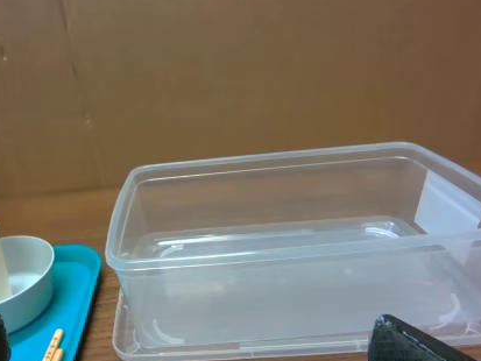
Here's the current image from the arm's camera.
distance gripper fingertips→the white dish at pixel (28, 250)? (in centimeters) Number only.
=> 36.9
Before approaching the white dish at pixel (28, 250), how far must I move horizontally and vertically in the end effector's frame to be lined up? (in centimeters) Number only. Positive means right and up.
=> -17.7, -15.9
